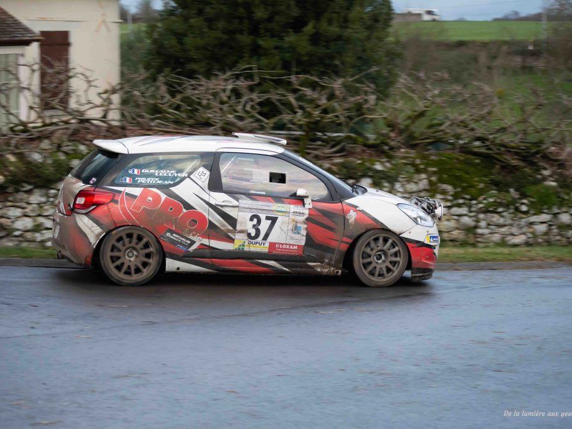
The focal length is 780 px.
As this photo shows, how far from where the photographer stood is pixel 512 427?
17.6 feet

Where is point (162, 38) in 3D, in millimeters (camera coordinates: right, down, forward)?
(-3099, -4442, 19715)

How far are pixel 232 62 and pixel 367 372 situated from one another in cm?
1360

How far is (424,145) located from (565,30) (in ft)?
60.6

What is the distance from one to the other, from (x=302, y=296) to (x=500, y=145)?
7530mm

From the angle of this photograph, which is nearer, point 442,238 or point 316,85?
point 442,238

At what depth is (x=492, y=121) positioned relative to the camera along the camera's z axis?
15094 mm

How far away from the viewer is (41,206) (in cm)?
1218

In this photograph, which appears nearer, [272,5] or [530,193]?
[530,193]

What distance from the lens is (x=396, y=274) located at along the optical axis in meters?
9.45

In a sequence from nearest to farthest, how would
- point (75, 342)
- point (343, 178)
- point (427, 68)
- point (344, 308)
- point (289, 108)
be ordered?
point (75, 342) → point (344, 308) → point (343, 178) → point (289, 108) → point (427, 68)

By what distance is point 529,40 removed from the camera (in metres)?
42.1

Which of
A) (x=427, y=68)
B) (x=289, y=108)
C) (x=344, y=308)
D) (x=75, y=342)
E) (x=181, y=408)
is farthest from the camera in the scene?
(x=427, y=68)

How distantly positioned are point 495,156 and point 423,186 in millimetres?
1742

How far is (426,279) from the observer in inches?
387

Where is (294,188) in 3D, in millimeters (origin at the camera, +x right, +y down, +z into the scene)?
(103, -302, 9189)

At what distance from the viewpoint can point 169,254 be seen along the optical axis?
8.85 metres

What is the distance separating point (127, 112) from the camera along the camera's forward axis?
14.0m

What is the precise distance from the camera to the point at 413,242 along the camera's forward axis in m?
9.44

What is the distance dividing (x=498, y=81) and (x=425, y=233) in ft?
71.5

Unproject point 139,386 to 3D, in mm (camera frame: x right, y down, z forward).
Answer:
(-1079, 1264, 5750)

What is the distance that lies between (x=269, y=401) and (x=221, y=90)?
34.6 feet

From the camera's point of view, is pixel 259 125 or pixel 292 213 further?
pixel 259 125
